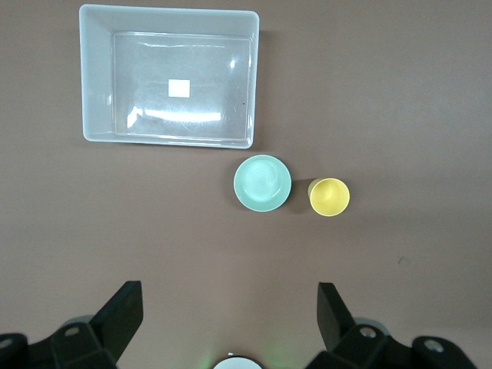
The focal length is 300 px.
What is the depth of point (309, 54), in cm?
62.0
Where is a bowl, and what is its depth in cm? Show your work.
Location: (261, 184)
Edge pixels: (234, 183), (291, 183)
Size in pixels = 291 - 234 = 57 px
Real size ≈ 12.3 cm
Depth = focal length × real size / size in pixels = 300 × 12.3 / 57 = 64.7 cm
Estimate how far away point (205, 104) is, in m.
0.639
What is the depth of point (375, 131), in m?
0.642
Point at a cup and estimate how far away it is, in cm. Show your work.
Location: (328, 197)
Edge pixels: (329, 178), (329, 216)
Size in pixels = 216 - 178 = 38 px
Real size ≈ 7.8 cm
Depth = focal length × real size / size in pixels = 300 × 7.8 / 38 = 61.6 cm
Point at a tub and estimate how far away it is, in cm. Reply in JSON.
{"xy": [98, 78], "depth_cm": 58.7}
